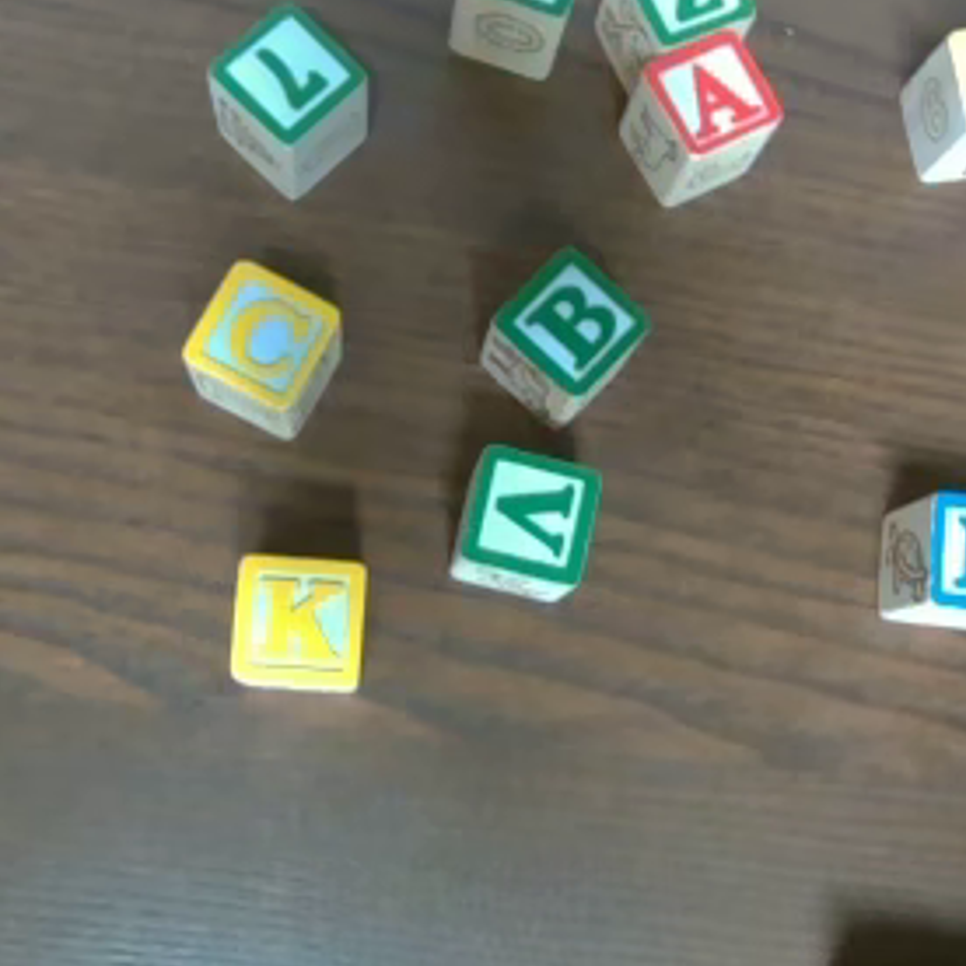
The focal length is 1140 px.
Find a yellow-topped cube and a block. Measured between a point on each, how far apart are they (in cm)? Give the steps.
Yellow-topped cube: at (302, 596), depth ≈ 27.1 cm
Block: at (288, 75), depth ≈ 28.8 cm
Difference in the image plane ≈ 13.3 cm
Depth difference = 28.8 - 27.1 = 1.7 cm
Distance = √(difference in the image plane² + depth difference²) = √(13.3² + 1.7²) = 13.4 cm
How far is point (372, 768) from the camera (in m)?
0.297
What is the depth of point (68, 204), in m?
0.307
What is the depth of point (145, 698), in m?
0.293
